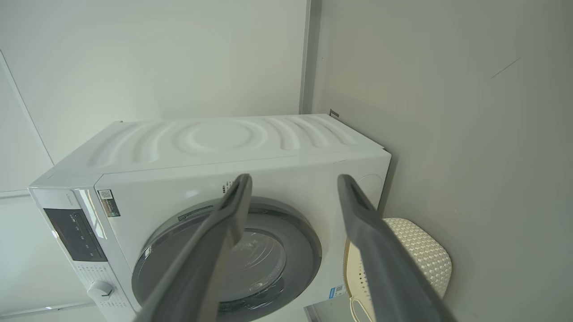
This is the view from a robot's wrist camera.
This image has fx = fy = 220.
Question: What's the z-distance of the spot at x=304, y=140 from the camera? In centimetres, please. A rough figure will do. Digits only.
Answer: 66

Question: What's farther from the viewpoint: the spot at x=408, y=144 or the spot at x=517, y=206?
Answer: spot at x=408, y=144

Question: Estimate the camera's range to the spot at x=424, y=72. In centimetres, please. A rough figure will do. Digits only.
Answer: 50

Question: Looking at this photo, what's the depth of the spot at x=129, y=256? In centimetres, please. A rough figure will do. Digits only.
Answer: 49

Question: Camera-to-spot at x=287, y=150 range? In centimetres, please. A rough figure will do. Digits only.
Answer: 59

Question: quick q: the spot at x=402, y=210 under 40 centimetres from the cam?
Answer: no

